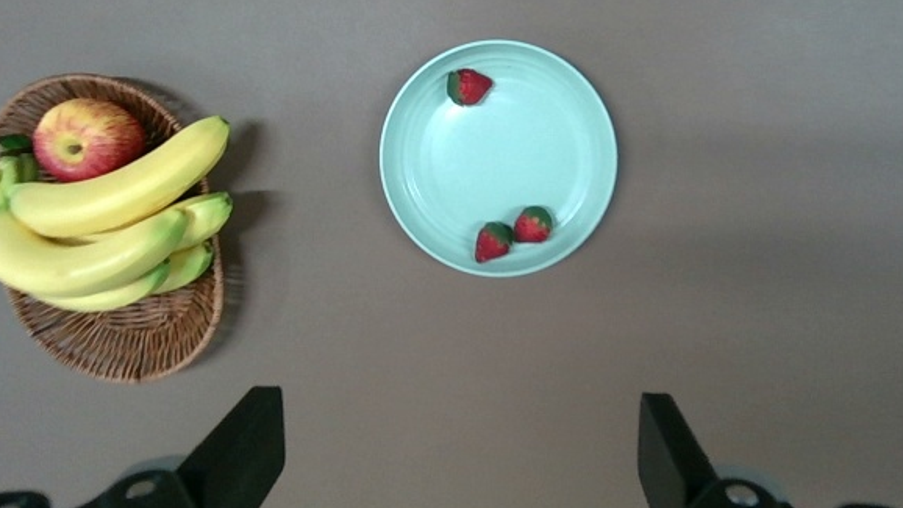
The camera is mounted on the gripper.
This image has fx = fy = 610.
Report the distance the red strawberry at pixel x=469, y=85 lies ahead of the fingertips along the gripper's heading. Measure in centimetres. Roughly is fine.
To be level with the red strawberry at pixel x=469, y=85, the gripper must still advance 34 centimetres.
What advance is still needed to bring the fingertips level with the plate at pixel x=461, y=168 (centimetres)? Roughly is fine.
Moving straight along its axis, the tool tip reaches the level of the plate at pixel x=461, y=168 after 37 centimetres.
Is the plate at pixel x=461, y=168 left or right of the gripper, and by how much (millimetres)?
The side offset from the fingertips to the plate at pixel x=461, y=168 works out to 24 millimetres to the left.
